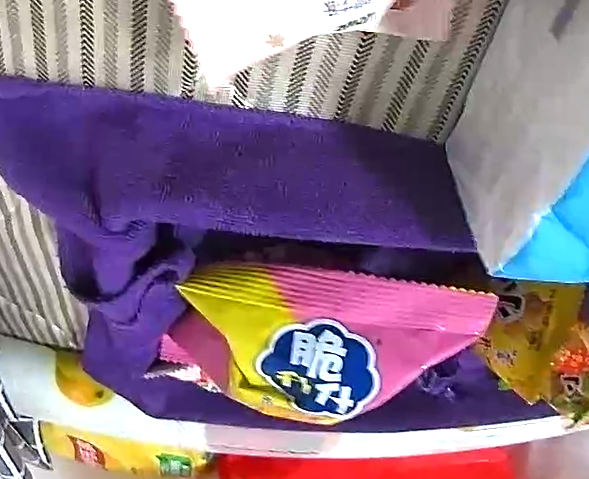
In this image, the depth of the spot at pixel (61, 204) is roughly 5.6 inches.
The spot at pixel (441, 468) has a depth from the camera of 14.7 inches.
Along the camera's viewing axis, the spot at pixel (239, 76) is 5.6 inches out.
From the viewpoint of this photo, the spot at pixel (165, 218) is 5.3 inches away.
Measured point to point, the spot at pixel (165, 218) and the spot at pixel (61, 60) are 2.3 inches apart.
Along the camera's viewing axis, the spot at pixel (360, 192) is 5.7 inches out.
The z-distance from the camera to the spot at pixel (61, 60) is 5.4 inches.
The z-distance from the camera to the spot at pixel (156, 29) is 5.1 inches.
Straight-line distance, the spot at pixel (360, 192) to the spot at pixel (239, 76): 1.9 inches.
